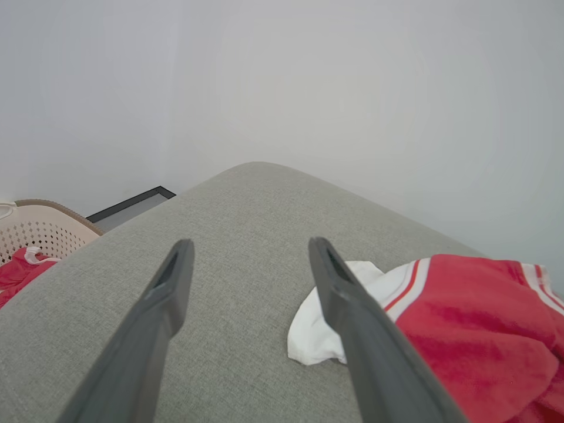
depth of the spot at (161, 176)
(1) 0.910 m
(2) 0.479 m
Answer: (1)
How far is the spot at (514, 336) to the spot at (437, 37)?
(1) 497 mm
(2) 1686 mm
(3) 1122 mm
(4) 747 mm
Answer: (1)
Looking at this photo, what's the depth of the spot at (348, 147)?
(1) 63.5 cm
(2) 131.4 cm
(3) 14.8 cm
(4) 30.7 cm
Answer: (1)
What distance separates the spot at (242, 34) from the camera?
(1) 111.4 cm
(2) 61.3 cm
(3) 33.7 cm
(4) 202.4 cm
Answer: (2)
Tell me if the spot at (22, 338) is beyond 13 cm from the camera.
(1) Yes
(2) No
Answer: (1)
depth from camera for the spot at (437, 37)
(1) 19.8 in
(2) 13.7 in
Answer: (1)
